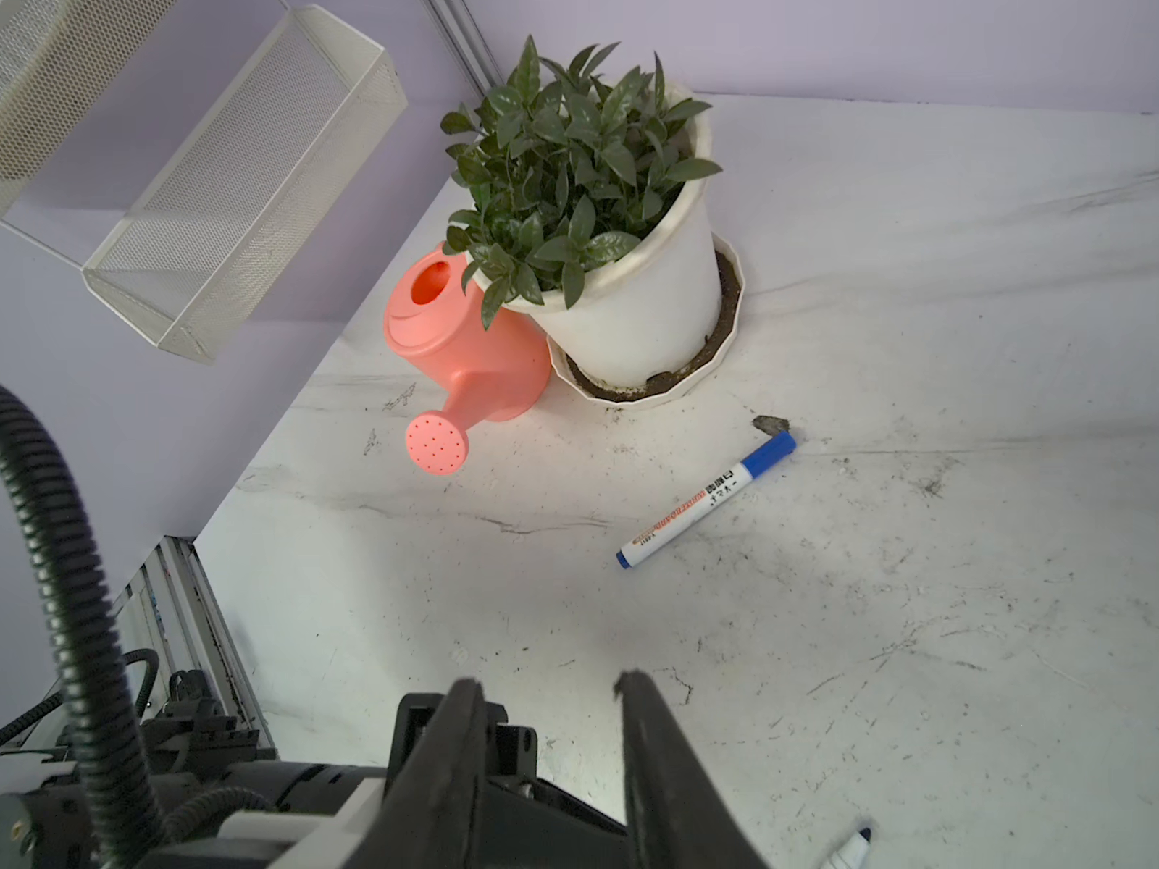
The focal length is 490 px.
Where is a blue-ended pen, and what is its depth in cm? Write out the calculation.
Location: (778, 447)
Edges: (620, 563), (792, 437)
Apparent size = sqrt((792 - 620)^2 + (563 - 437)^2) = 213 px
Real size: about 13.5 cm
Depth = focal length * real size / apparent size = 490 * 13.5 / 213 = 31.1 cm
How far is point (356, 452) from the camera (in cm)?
52.9
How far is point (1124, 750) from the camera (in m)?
0.212
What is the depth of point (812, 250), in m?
0.366
